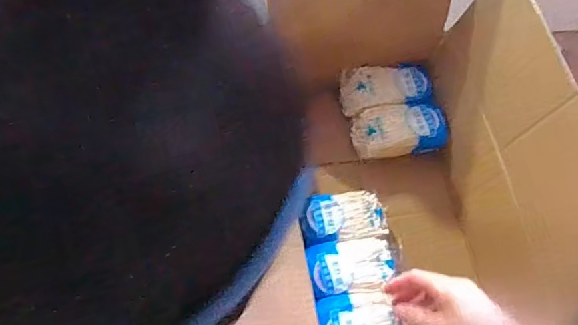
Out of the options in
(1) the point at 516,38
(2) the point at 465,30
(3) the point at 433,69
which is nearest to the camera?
(1) the point at 516,38

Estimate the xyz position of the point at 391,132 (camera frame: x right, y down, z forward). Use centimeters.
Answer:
(17.8, -5.3, 83.4)

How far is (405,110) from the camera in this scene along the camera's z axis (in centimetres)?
82.9

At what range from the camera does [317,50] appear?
2.971 feet

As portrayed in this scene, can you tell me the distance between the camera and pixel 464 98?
80.4 centimetres

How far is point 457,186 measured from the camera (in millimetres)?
849

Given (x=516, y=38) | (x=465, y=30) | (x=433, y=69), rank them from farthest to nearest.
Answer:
(x=433, y=69), (x=465, y=30), (x=516, y=38)

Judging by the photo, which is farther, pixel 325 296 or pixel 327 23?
pixel 327 23

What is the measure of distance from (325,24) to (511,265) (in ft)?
1.72

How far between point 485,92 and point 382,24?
0.735ft

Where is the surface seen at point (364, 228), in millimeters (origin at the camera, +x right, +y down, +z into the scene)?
(120, 104, 764)

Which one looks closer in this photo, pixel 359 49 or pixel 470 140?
pixel 470 140

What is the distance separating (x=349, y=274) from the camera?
0.72 meters

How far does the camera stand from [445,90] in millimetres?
842

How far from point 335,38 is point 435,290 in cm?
56.8

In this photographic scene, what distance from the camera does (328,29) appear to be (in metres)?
0.89

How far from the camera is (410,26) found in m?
0.85

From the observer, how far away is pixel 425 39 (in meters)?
0.85

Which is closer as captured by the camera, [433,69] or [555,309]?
[555,309]

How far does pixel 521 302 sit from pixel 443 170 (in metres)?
0.25

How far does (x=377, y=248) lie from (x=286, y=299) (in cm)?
21.5

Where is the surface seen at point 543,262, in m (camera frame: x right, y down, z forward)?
(0.395, 0.154, 0.743)

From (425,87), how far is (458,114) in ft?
0.28
